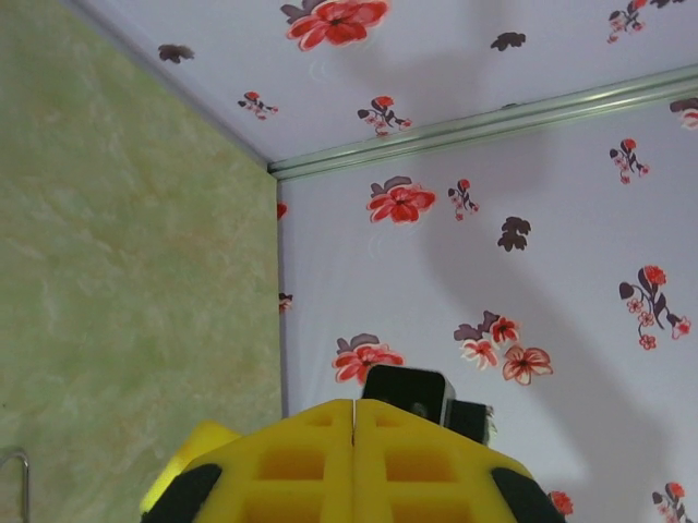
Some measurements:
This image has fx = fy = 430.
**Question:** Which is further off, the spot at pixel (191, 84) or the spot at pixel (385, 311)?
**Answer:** spot at pixel (385, 311)

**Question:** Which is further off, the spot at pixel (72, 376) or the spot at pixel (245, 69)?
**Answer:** spot at pixel (245, 69)

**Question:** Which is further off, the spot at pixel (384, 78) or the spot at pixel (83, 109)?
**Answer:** spot at pixel (384, 78)

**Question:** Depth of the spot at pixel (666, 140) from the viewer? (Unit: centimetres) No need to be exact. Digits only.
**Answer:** 62

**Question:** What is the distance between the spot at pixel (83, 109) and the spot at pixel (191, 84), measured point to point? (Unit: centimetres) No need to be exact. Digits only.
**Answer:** 19

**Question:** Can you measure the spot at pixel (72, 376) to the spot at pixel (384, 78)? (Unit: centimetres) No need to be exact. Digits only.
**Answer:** 51

